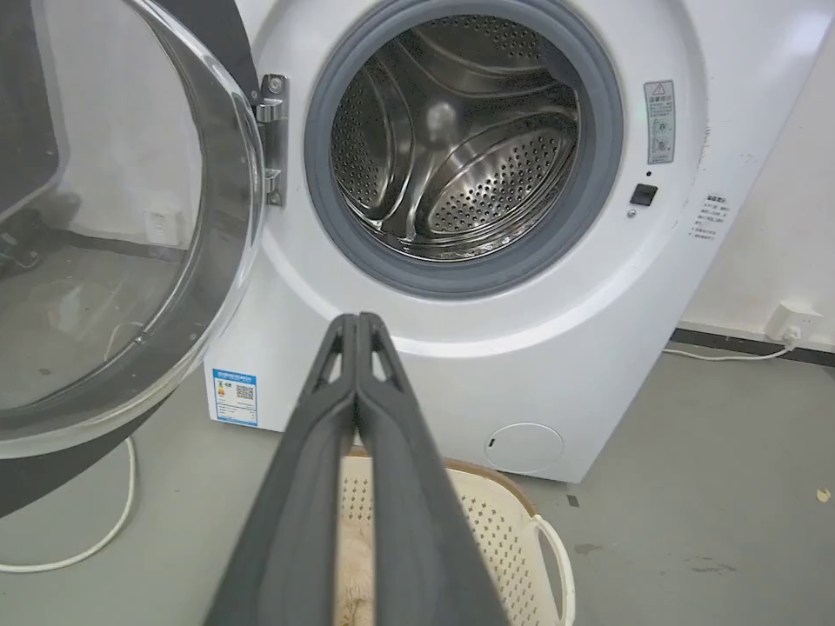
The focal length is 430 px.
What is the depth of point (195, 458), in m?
0.66
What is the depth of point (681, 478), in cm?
73.5
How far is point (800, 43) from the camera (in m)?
0.35
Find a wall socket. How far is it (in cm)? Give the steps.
Position in the image: (794, 314)
Endpoints: (773, 312), (809, 336)
Apparent size = sqrt((809 - 773)**2 + (336 - 312)**2) = 43 px
Physical size ~ 10.4 cm
Distance from the camera = focal length * physical size / apparent size = 430 * 10.4 / 43 = 104.0 cm
